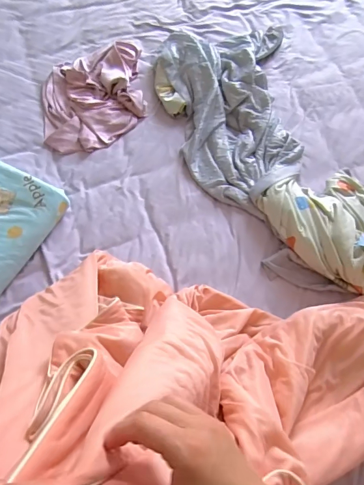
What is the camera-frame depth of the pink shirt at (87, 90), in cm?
109.0
